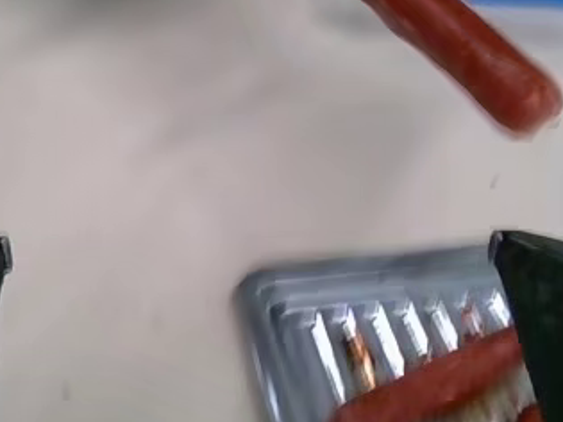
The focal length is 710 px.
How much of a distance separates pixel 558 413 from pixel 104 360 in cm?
18.9

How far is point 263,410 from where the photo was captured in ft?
0.805

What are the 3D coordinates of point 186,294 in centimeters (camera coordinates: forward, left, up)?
(27.2, 3.7, -3.2)

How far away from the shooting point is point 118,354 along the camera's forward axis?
0.818 feet

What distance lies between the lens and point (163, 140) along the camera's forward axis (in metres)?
0.323

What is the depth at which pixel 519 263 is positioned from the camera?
0.097 metres

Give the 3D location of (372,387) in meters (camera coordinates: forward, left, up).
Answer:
(0.249, -0.031, -0.061)

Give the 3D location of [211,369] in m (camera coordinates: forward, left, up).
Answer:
(0.253, 0.025, -0.057)

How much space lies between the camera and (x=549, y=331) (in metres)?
0.089

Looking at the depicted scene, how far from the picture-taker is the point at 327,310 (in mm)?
270

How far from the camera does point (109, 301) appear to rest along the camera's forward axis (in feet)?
0.861

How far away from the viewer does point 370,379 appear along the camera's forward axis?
25.1 centimetres

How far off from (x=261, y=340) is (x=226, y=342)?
0.065 feet

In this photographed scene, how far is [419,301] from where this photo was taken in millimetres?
280

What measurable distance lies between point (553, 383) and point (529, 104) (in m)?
0.135
